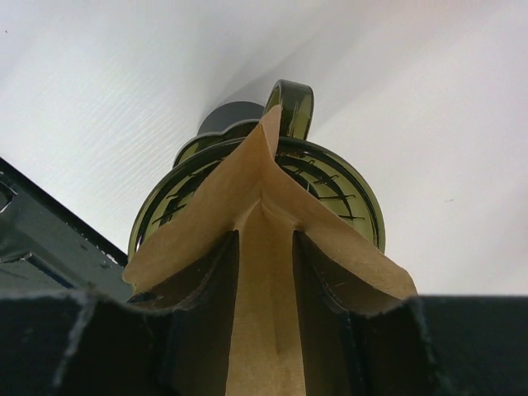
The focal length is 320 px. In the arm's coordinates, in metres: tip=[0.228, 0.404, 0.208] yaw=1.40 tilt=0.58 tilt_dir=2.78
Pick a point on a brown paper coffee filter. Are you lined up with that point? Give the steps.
Brown paper coffee filter: pixel (246, 195)
Spot straight below the gripper: (265, 236)
Offset right in the image ≈ -0.010 m
Offset up in the image ≈ 0.027 m
Image right, in the arm's axes = (cos(yaw), sin(yaw)) = (cos(1.40), sin(1.40)) = (0.170, 0.985)
Image up, in the arm's axes = (-sin(yaw), cos(yaw)) = (-0.985, 0.170)
Move = offset right × image right + offset up × image up = -0.010 × (0.170, 0.985) + 0.027 × (-0.985, 0.170) = (-0.028, -0.005) m
Target = tip + move = (0.228, 0.404) + (-0.028, -0.005) = (0.200, 0.399) m
Distance to move = √((-0.028)² + (-0.005)²) = 0.028 m
Lined up (within 0.02 m)? 0.028 ≥ 0.02, so no
